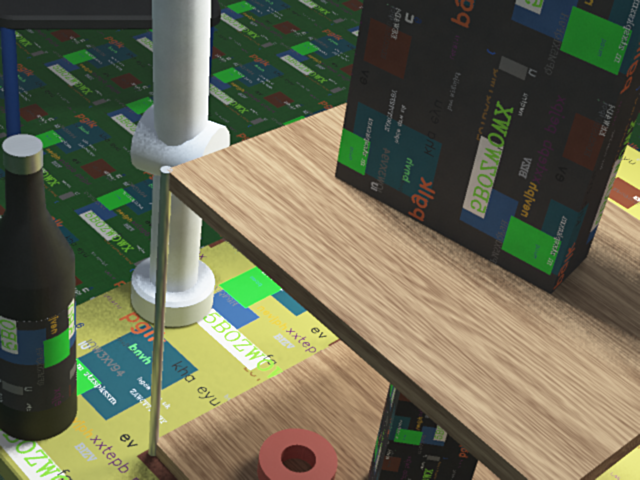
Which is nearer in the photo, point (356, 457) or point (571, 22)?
point (571, 22)

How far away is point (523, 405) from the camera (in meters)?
0.676

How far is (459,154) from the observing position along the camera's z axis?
2.480ft

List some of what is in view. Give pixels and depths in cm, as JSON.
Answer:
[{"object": "bottle", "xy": [34, 304], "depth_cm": 90.8}]

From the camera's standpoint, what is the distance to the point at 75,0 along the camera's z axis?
2138 millimetres

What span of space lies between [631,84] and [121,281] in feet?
5.437

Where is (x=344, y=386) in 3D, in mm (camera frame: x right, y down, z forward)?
(24, 144, 1091)

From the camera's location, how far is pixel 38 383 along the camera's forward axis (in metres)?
0.966

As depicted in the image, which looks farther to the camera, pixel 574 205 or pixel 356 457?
pixel 356 457

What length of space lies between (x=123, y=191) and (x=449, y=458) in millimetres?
1670

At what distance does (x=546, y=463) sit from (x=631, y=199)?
0.863 metres

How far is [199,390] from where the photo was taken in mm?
1086

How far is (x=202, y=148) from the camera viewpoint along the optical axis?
1018mm

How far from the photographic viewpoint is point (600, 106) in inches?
26.51

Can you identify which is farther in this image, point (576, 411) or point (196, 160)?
point (196, 160)

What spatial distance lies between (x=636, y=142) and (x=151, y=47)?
4.264ft

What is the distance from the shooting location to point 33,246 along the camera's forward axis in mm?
888

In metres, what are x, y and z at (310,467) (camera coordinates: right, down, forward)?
(-0.009, 0.207, 1.007)
